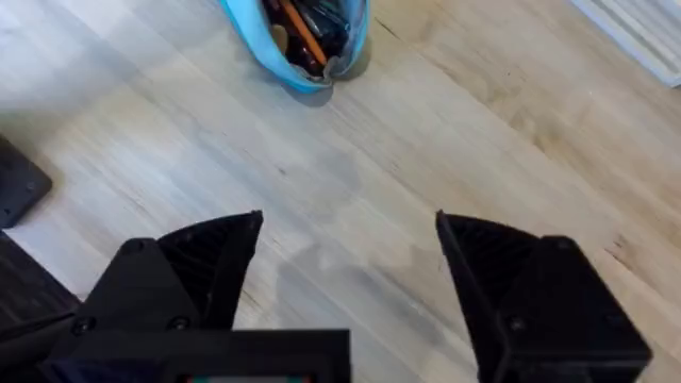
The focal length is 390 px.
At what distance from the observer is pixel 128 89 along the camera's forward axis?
442 mm

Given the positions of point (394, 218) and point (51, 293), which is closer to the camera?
point (394, 218)

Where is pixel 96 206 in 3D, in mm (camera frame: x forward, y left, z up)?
(422, 270, -23)

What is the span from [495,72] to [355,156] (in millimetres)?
197

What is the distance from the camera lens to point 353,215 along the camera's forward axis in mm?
434

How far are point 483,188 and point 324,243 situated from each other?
0.628ft

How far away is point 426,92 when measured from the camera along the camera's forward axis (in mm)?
457

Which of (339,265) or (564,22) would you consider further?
(564,22)

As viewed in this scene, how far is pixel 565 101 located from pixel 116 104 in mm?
521

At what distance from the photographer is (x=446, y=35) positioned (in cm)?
46.8

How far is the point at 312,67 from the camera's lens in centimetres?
42.0

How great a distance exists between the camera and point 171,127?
1.437ft

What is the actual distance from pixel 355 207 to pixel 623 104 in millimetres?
345

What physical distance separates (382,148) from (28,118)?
39.6cm

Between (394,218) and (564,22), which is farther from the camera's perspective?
(564,22)

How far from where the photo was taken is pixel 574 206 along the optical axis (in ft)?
1.46

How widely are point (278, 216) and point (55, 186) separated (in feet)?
0.80

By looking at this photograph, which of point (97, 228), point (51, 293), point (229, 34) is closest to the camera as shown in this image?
point (97, 228)

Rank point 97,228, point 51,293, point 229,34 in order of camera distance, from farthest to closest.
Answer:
point 51,293, point 229,34, point 97,228

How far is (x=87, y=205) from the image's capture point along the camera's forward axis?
422 mm

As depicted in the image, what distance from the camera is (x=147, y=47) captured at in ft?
1.47

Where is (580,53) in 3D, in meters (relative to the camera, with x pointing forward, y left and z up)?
(0.473, -0.286, 0.161)

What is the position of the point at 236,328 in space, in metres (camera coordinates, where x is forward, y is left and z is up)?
(0.414, 0.115, -0.152)
